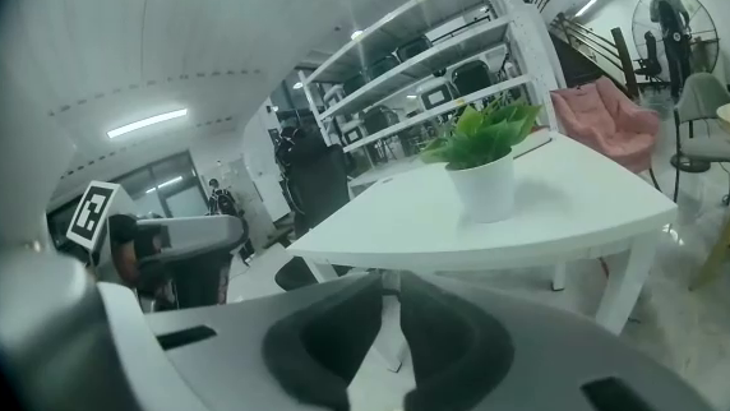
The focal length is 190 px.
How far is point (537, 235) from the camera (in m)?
0.200
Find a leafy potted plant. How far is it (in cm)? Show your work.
Position in the image: (475, 149)
Edge pixels: (431, 142), (512, 164)
Apparent size = sqrt((512 - 431)^2 + (164 - 142)^2) = 84 px
Real size: about 12.0 cm
Distance from the camera = focal length * real size / apparent size = 190 * 12.0 / 84 = 27.1 cm
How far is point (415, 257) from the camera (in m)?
0.286
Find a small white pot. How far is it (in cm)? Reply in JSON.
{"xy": [484, 188], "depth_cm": 24.9}
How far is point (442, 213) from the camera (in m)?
0.373
